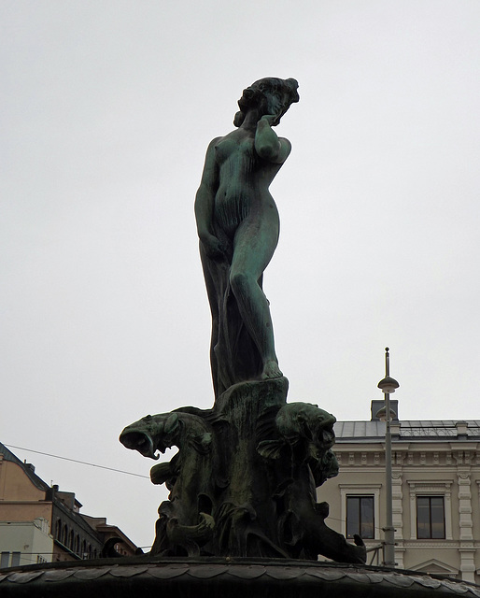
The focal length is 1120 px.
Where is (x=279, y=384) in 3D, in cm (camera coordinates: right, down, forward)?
(29, 63, 827)

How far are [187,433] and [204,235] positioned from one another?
1.80 meters

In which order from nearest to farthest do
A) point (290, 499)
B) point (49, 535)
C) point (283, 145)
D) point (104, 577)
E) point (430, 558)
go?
point (104, 577), point (290, 499), point (283, 145), point (430, 558), point (49, 535)

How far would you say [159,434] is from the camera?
802 centimetres

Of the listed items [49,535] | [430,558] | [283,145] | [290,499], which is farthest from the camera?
[49,535]

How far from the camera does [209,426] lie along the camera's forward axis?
27.2 ft

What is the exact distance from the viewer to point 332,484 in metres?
41.9

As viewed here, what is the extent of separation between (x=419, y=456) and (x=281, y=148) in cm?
3428

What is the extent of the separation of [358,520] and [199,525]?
34.7 metres

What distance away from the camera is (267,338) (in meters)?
8.59

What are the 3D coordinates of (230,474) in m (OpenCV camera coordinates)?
(-0.07, 1.26, 8.02)

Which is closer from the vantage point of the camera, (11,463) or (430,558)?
(430,558)

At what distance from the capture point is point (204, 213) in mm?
9305

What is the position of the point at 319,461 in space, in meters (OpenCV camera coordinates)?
(0.57, 1.15, 7.96)

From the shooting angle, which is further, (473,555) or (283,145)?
(473,555)

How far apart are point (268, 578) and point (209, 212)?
3956 mm

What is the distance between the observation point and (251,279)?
8.69m

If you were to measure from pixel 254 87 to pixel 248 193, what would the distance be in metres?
1.02

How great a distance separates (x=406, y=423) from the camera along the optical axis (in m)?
48.8

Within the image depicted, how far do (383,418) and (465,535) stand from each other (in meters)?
10.5

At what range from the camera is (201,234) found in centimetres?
920

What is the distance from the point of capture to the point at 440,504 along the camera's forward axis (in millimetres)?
41688

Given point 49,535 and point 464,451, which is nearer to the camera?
point 464,451
